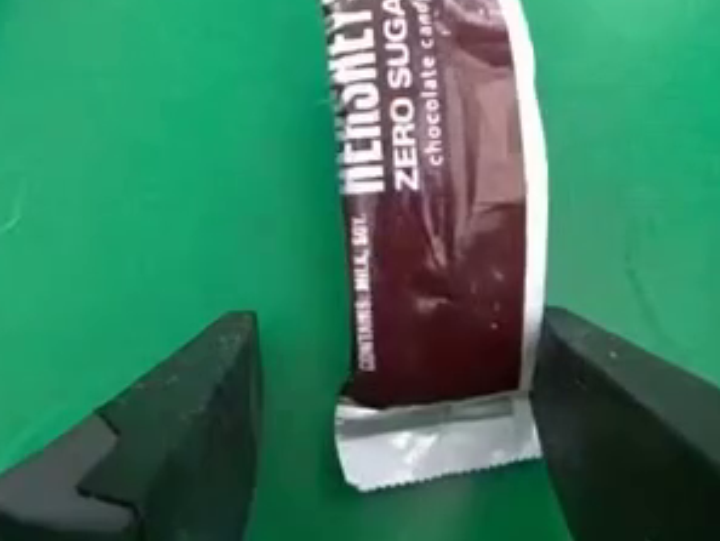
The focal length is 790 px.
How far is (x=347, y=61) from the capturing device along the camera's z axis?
0.092m

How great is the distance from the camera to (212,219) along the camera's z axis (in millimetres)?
110

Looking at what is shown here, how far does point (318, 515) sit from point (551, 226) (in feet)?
0.170

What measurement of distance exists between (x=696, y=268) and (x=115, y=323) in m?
0.082

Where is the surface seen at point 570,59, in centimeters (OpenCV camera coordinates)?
(3.3, -3.3, 12.6)

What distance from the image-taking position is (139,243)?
10.8 centimetres

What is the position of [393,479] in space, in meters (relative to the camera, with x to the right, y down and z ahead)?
(0.004, 0.025, 0.099)

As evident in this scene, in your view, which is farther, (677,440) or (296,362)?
(296,362)

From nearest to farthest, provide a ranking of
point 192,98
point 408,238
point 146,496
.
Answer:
point 146,496
point 408,238
point 192,98

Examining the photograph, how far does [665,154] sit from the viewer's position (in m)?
0.122

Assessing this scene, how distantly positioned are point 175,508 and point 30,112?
69 millimetres

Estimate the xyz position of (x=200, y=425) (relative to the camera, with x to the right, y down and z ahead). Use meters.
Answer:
(-0.016, 0.015, 0.076)

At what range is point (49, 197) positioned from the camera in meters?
0.109

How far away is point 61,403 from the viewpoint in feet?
0.332

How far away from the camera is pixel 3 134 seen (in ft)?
0.363

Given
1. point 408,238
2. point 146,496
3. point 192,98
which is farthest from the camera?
point 192,98

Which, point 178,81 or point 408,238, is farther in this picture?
point 178,81

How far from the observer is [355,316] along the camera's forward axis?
9.5cm

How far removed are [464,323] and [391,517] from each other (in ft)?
0.089

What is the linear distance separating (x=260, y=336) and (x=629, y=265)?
5.3cm

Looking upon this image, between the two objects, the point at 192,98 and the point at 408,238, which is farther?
the point at 192,98

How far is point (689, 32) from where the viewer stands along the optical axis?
0.129 metres
